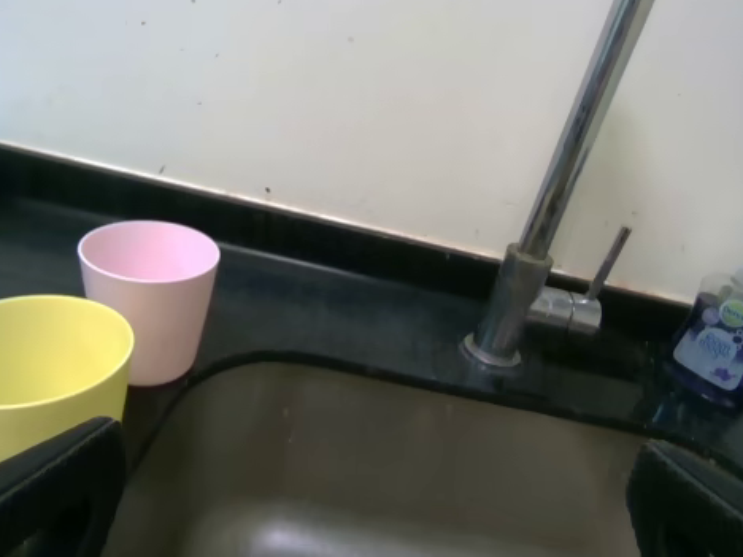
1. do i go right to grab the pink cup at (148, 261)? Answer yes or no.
No.
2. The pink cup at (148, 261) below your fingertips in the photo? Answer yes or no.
No.
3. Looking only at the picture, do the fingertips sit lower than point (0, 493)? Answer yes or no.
No.
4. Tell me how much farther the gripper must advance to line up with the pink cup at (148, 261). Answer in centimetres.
20.9
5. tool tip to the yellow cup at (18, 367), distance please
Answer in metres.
0.232
